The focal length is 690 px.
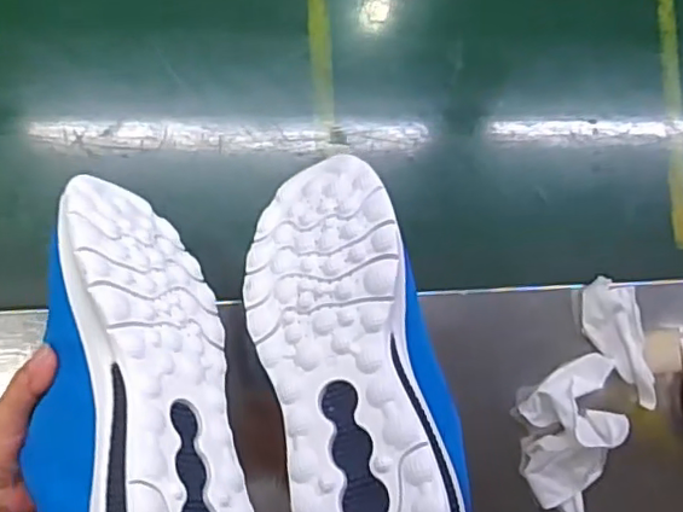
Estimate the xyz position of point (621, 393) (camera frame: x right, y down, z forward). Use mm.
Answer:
(245, 126, 645)

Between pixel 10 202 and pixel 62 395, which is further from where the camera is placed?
pixel 10 202

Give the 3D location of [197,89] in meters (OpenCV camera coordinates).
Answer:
(-0.125, -0.139, 0.594)

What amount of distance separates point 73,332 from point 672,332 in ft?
1.731

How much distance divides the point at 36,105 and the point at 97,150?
6.0 cm

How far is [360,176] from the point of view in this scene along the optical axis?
1.454 ft

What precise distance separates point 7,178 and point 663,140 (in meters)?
0.597

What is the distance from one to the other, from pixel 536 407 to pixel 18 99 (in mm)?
501

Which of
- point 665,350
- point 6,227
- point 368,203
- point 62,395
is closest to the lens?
point 62,395

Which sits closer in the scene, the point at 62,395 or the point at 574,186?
the point at 62,395

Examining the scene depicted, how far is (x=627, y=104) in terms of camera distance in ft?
2.338

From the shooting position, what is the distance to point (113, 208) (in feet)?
1.349

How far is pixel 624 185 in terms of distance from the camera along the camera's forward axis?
2.333ft

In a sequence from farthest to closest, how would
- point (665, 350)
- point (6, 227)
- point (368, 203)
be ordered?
point (665, 350) > point (6, 227) > point (368, 203)

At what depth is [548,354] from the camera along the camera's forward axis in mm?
624

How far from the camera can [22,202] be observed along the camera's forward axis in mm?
538

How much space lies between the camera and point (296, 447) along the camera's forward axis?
1.258ft

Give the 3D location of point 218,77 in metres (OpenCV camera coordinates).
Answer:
(-0.108, -0.150, 0.600)

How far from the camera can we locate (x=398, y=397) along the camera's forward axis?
0.371 meters

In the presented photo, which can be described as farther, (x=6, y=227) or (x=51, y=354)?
(x=6, y=227)

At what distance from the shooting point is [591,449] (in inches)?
23.89

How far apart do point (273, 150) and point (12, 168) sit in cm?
21.7

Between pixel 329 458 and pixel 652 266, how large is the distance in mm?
486
